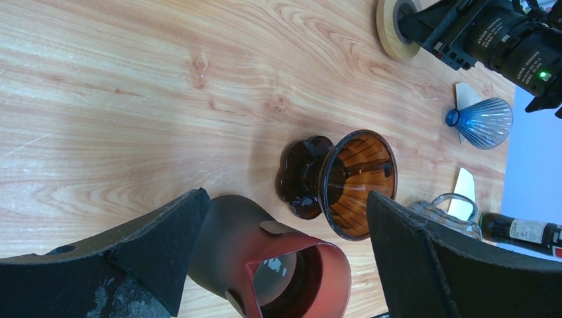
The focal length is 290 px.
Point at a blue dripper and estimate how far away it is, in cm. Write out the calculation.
Position in the image: (487, 122)
Endpoints: (475, 104), (488, 148)
Apparent size = √((488 − 475)² + (148 − 104)²) = 46 px
Physical size ≈ 8.2 cm
Distance from the camera = focal length × physical size / apparent size = 290 × 8.2 / 46 = 51.7 cm
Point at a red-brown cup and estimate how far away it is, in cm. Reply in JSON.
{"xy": [265, 258], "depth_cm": 16.6}
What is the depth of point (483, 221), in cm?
62.8
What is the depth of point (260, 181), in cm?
30.1
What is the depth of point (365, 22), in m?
0.38
